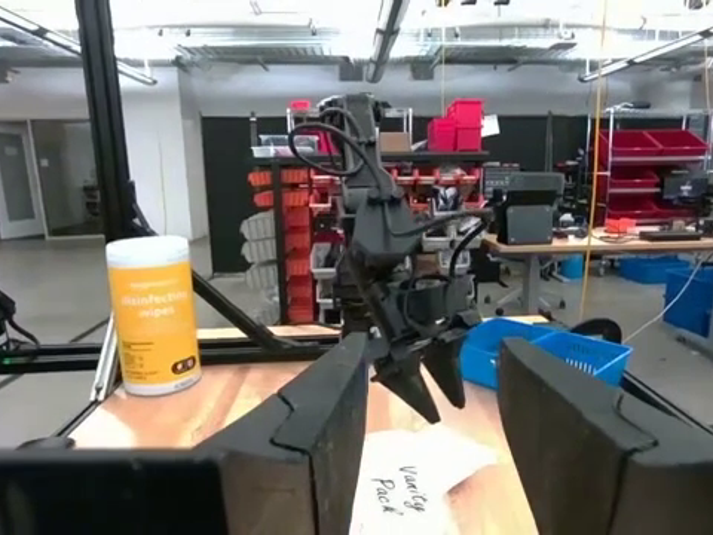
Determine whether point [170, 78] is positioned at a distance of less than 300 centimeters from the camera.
Nope
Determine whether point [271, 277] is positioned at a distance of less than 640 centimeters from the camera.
Yep
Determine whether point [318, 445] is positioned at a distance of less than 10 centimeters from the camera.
Yep
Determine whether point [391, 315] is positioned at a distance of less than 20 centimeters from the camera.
Nope
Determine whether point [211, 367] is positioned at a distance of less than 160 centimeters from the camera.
Yep
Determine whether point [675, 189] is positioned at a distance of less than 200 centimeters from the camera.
Nope
